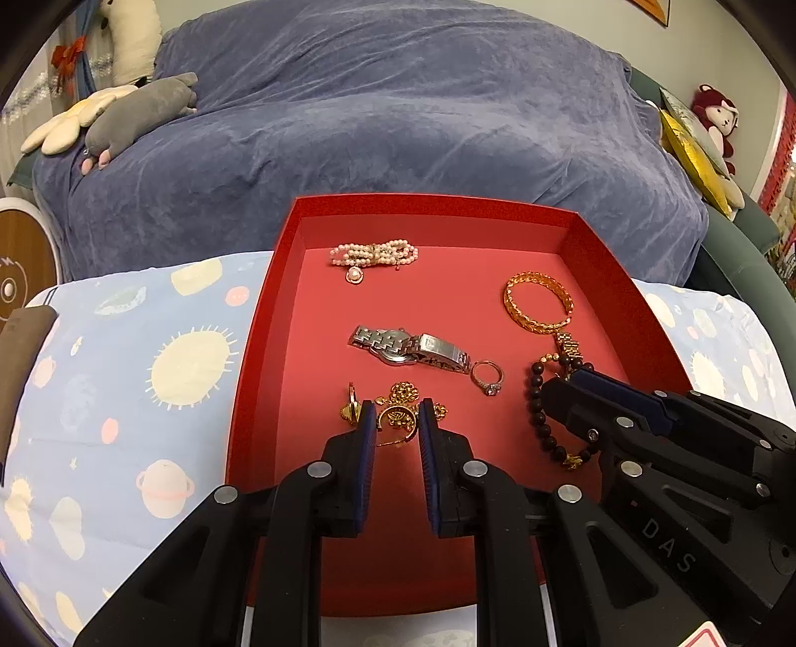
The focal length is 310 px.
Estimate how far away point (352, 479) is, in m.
0.08
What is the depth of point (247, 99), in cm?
66.2
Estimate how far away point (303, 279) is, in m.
0.22
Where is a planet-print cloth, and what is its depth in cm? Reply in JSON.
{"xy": [153, 425], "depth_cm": 13.7}
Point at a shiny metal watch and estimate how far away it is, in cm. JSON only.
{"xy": [393, 347], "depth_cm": 18.0}
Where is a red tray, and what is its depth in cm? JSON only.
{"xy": [299, 360], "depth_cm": 17.7}
